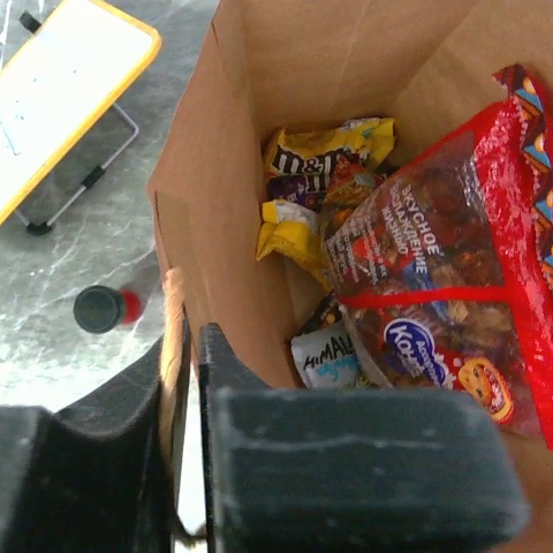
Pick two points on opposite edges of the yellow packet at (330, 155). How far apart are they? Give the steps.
Physical span ≈ 3.9 cm
Opposite edges: (327, 129), (332, 172)
Span in the image = √((332 - 327)² + (172 - 129)²) = 43 px
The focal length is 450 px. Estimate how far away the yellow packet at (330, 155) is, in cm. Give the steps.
Depth = focal length · physical span / span in the image = 450 · 3.9 / 43 = 40.8 cm
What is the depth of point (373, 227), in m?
0.292
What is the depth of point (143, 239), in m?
0.454
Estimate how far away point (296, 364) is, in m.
0.393
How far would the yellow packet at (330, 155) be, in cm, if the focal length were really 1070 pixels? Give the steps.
Depth = focal length · physical span / span in the image = 1070 · 3.9 / 43 = 97.0 cm
